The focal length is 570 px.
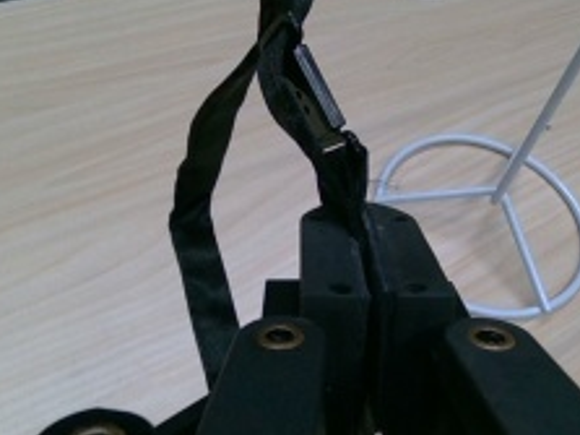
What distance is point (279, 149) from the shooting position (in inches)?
14.67

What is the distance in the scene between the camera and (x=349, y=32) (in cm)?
45.5

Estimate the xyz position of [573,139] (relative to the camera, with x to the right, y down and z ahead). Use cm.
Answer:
(20.7, -5.7, 40.7)

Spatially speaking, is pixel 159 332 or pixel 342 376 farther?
pixel 159 332

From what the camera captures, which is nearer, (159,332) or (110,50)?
(159,332)

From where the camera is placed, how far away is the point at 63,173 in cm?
34.4

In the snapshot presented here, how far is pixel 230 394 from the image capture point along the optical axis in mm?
64

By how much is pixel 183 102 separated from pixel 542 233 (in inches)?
9.85

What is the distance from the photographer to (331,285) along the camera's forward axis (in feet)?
0.285

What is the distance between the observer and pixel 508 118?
414 millimetres

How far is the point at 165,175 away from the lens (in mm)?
351

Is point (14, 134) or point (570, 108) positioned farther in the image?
point (570, 108)

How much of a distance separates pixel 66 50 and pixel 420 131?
254 mm

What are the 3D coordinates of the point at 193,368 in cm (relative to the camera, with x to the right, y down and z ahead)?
(-4.8, 7.5, 27.9)

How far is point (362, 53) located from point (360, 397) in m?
0.388

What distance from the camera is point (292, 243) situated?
12.98 inches

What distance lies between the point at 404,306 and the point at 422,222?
0.893 feet
